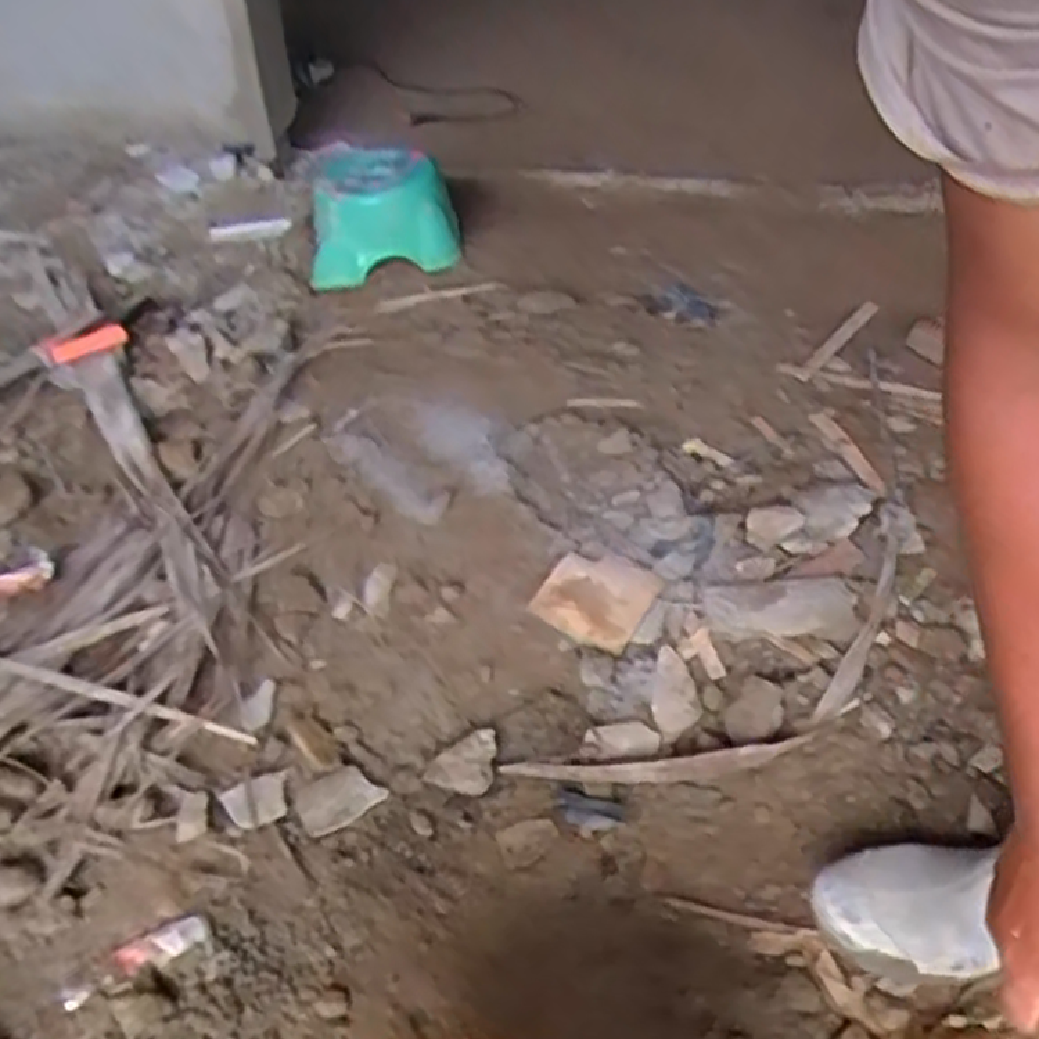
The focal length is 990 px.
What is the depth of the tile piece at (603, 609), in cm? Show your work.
Endpoints: (551, 571), (639, 625)
Real size ≈ 10.7 cm
Size in the image = √((639 - 551)² + (625 - 571)²) = 103 px
Depth = focal length · real size / size in the image = 990 · 10.7 / 103 = 102.8 cm
